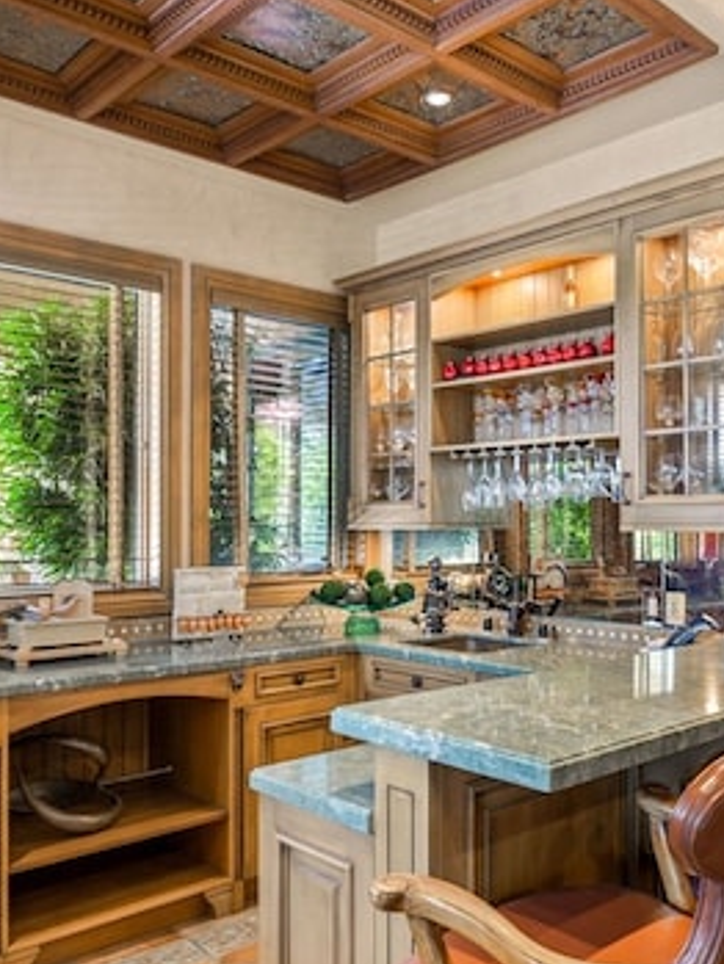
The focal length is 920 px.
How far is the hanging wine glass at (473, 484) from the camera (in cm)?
421.1
